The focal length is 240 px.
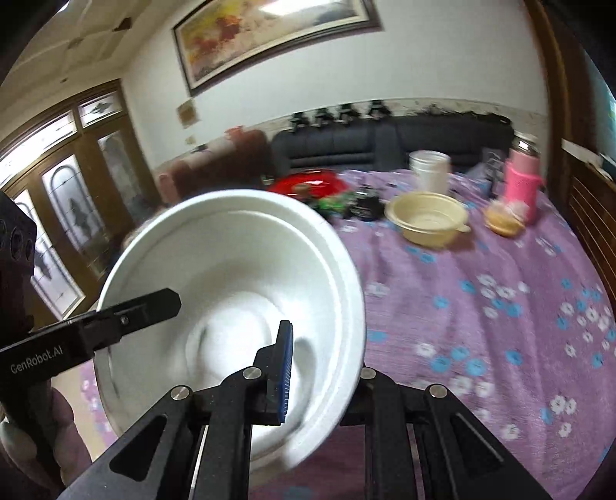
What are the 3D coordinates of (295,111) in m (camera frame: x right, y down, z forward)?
(-0.068, -1.218, 1.586)

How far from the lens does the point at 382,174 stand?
62.4 centimetres

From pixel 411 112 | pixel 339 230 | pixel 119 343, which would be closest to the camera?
pixel 119 343

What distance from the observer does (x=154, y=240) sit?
13.2 centimetres

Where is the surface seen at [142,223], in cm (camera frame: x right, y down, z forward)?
(-213.0, -56.1, 257.0)

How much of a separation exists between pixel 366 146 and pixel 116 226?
3044 mm

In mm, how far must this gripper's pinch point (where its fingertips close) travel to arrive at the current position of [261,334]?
29

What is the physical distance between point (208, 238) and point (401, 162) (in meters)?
1.419

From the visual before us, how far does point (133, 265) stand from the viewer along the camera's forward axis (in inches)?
4.96

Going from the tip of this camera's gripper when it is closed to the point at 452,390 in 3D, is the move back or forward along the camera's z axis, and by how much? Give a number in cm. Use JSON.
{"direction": "forward", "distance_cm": 5.0}

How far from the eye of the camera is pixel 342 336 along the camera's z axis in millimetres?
86

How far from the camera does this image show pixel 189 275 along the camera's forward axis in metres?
0.149

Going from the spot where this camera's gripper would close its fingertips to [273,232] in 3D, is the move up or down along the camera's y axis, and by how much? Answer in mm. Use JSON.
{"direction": "up", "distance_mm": 56}

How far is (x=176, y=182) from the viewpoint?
1.197 m

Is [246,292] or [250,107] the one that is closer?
[246,292]

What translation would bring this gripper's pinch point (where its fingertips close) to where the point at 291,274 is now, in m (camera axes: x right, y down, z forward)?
(-0.008, -0.032, 0.008)

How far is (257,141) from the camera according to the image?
1725 mm

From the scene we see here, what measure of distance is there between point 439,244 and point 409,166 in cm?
114.5

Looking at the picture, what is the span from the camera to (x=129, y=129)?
2.202 metres

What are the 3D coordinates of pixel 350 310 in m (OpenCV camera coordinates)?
(0.017, 0.017, 0.086)

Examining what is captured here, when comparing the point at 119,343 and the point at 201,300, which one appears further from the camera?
the point at 201,300

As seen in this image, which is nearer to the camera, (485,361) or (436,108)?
(485,361)

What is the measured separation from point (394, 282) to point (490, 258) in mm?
176

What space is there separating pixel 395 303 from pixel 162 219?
0.900 ft

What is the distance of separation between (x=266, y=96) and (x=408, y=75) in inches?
44.37

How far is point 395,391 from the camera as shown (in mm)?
63

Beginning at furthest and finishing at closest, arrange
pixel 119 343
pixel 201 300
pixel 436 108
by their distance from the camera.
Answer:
pixel 436 108 → pixel 201 300 → pixel 119 343
